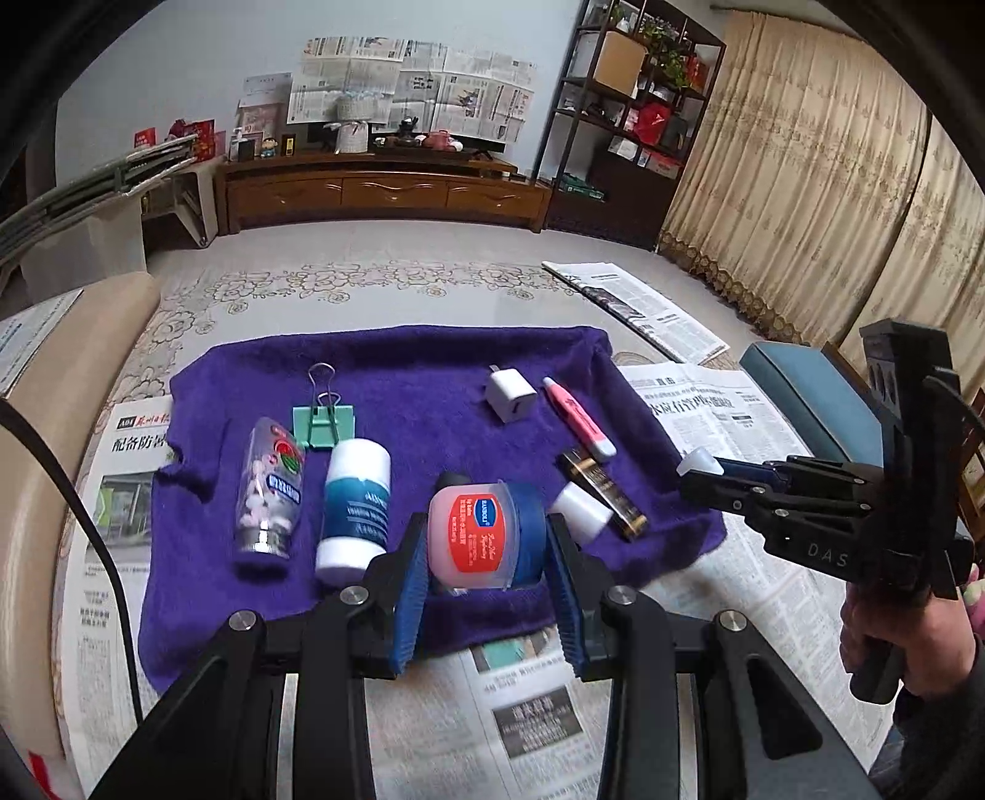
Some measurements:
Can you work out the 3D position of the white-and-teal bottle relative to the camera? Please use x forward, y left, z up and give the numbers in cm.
(17.2, 6.3, -3.7)
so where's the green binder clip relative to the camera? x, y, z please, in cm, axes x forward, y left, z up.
(22.7, 10.3, 0.7)
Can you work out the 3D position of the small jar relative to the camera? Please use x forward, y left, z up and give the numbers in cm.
(10.3, 0.3, -2.9)
